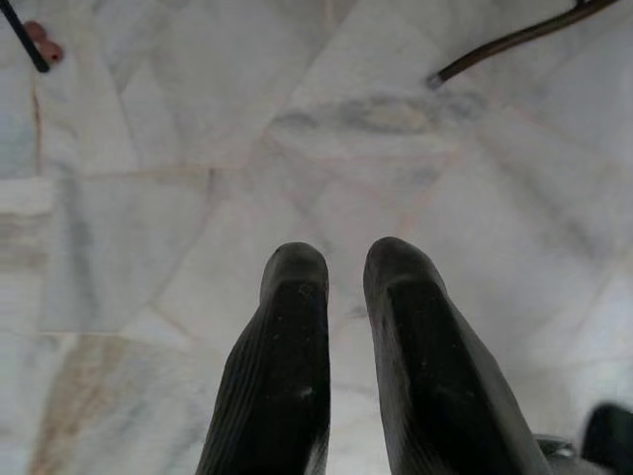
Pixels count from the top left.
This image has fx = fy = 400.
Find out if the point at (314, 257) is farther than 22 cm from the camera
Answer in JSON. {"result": false}
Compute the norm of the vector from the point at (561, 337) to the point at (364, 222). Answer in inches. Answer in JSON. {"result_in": 13.7}
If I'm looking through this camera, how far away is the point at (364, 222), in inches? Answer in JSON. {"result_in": 26.8}
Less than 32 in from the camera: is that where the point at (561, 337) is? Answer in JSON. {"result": true}
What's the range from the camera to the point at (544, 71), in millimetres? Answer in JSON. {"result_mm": 725}
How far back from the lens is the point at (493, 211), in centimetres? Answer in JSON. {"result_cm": 65.4}
